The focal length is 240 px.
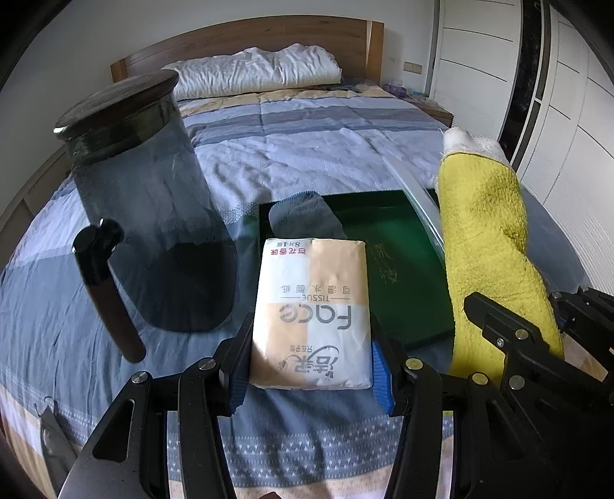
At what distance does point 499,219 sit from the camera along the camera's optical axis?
0.095 m

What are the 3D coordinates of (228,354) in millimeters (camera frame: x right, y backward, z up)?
(-29, -79, -34)

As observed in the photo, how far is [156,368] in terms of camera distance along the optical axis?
195 millimetres

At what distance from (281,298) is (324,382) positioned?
3.9 centimetres

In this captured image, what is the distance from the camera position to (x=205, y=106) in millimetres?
857

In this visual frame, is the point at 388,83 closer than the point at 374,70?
No

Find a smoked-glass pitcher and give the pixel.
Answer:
(153, 214)

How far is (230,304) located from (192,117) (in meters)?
0.916

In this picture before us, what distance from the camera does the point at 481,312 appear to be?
9.9cm

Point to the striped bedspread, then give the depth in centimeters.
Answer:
[291,161], 44.1 centimeters

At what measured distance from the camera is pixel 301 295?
0.098 metres

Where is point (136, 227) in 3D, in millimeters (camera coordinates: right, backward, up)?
(-111, -124, 21)

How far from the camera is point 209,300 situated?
0.214 metres

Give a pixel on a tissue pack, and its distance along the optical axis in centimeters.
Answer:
(313, 311), 9.4 centimeters

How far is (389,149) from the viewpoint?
494mm

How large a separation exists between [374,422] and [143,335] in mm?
262

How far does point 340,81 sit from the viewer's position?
92.7 centimetres

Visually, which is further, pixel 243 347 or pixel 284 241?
pixel 284 241

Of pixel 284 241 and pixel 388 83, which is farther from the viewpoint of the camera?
pixel 388 83

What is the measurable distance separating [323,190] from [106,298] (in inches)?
13.21
